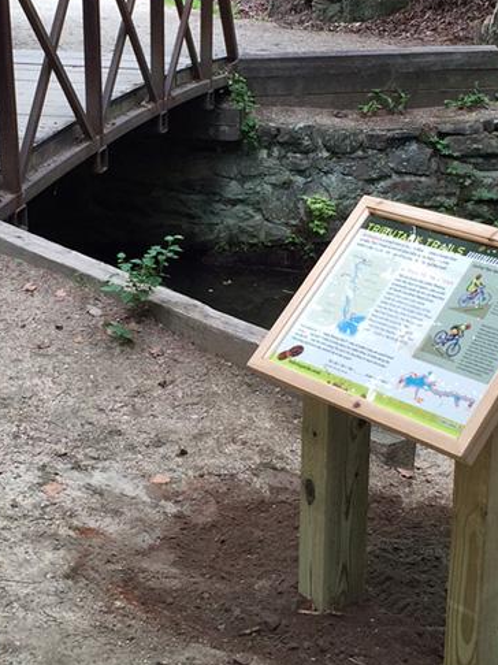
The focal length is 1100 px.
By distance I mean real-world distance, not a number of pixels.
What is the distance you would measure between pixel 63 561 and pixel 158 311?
174 centimetres

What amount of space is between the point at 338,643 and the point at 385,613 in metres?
0.21

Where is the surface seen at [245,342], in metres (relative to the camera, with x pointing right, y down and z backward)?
(-0.01, 0.03, -4.36)

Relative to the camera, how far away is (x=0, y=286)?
15.4ft

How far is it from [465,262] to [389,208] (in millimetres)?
280

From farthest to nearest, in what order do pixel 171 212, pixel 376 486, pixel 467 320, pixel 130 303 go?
pixel 171 212 > pixel 130 303 > pixel 376 486 > pixel 467 320

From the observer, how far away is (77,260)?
495 cm

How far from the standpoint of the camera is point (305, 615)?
2910mm

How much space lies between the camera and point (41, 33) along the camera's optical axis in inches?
218

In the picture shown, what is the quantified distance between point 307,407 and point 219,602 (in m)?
0.60

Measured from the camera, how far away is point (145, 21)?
482 inches

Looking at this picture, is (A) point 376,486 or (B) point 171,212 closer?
(A) point 376,486

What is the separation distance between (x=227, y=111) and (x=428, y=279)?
6.44 meters

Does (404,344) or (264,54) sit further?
(264,54)

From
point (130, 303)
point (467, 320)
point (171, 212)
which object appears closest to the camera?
point (467, 320)

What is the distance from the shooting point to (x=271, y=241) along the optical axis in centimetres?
909

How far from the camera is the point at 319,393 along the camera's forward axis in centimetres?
248

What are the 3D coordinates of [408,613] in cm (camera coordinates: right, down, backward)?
(42, 73, -300)

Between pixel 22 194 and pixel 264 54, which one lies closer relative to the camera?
pixel 22 194

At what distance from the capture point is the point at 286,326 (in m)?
2.61

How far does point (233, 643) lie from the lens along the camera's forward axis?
2.79 meters

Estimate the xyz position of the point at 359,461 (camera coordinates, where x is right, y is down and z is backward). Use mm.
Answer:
(278, 321, -2838)

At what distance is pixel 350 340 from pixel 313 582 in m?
0.73
